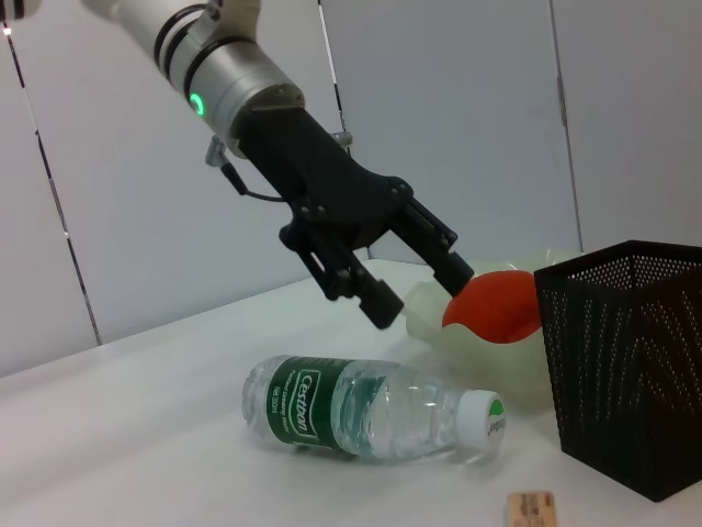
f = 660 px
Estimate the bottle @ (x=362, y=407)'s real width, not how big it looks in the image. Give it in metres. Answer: 0.057
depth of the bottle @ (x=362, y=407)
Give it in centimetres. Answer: 37.4
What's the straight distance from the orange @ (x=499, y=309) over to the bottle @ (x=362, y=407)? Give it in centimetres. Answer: 17.8
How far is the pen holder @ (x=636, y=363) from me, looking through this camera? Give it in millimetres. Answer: 313
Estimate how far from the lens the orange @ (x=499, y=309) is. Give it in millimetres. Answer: 509
